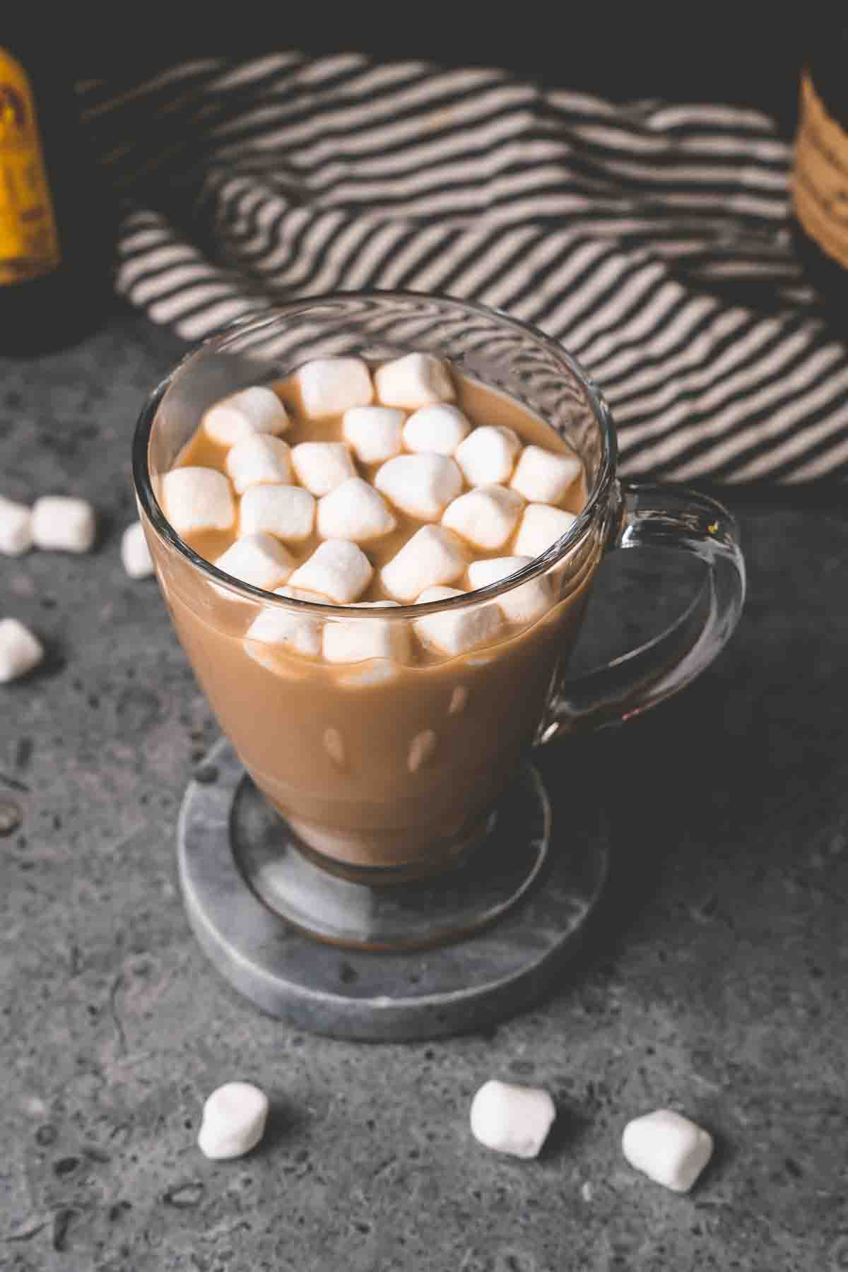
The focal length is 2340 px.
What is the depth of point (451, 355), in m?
0.494
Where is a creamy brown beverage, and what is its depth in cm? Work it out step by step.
Location: (405, 699)
Opposite edges: (340, 860), (454, 372)
Size in the image = √((454 − 340)² + (860 − 372)²) = 501 px
True size ≈ 9.6 cm
Distance from the camera = focal length × true size / size in the image = 2340 × 9.6 / 501 = 44.8 cm
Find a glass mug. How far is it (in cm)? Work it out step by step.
Location: (403, 710)
Opposite edges: (413, 878), (429, 298)
Size in the image = √((429 − 413)² + (878 − 298)²) = 580 px
True size ≈ 11.4 cm
Distance from the camera = focal length × true size / size in the image = 2340 × 11.4 / 580 = 46.0 cm
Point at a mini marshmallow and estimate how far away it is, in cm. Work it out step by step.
Location: (666, 1149)
Opposite edges: (625, 1127), (704, 1165)
Size in the image = √((704 − 625)² + (1165 − 1127)²) = 88 px
True size ≈ 1.8 cm
Distance from the camera = focal length × true size / size in the image = 2340 × 1.8 / 88 = 47.9 cm
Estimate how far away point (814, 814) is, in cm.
52.7
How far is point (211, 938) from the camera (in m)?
0.494
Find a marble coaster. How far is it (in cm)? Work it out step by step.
Location: (384, 926)
Opposite edges: (186, 903), (582, 926)
Size in the image = √((582 − 186)² + (926 − 903)²) = 397 px
True size ≈ 8.4 cm
Distance from the camera = focal length × true size / size in the image = 2340 × 8.4 / 397 = 49.5 cm
